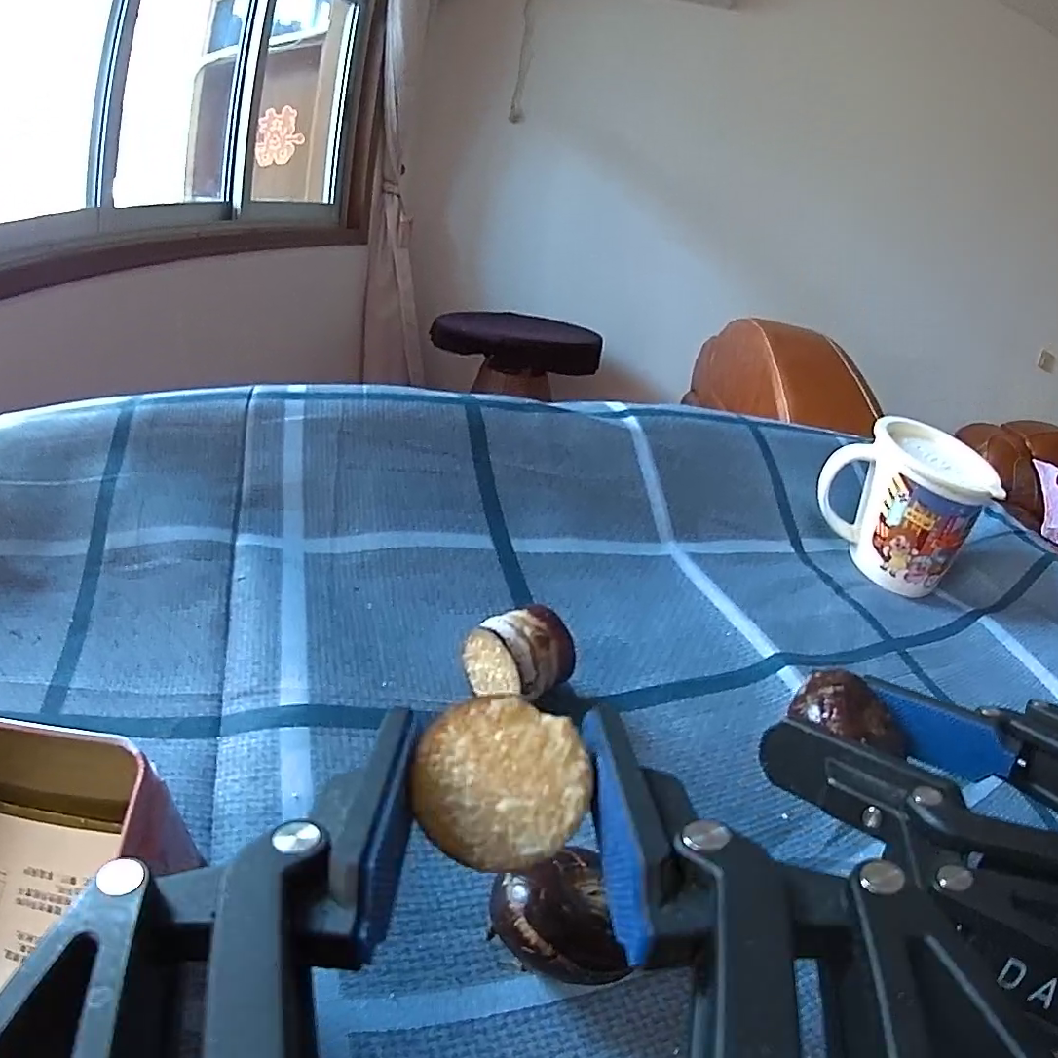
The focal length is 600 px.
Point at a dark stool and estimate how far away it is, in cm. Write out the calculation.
Position in the image: (526, 348)
Edge pixels: (434, 344), (598, 365)
Size in pixels = sqrt((598 - 434)^2 + (365 - 344)^2) = 165 px
True size ≈ 56.6 cm
Distance from the camera = focal length * true size / size in pixels = 600 * 56.6 / 165 = 205.8 cm
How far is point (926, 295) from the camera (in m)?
1.788
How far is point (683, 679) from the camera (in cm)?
24.5
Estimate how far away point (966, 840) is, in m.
0.075
